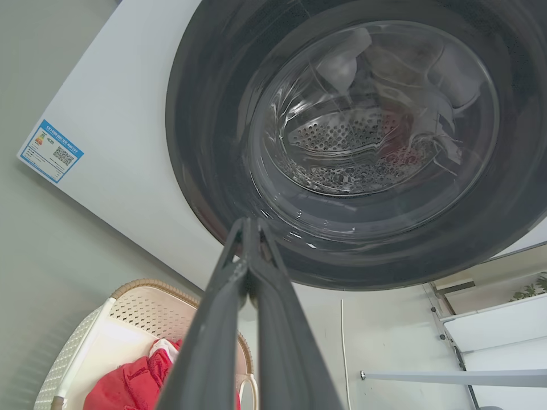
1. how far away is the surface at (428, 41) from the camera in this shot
about 29.5 centimetres
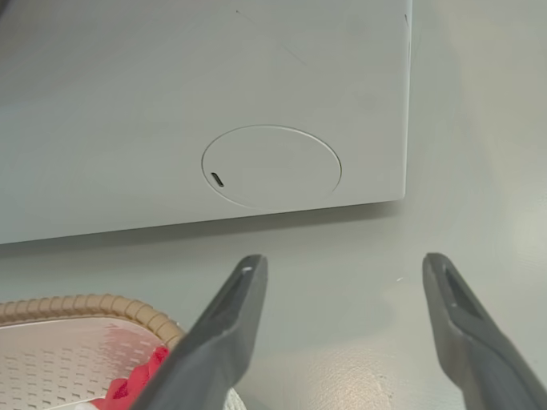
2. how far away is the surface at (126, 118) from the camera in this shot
about 32.2 centimetres
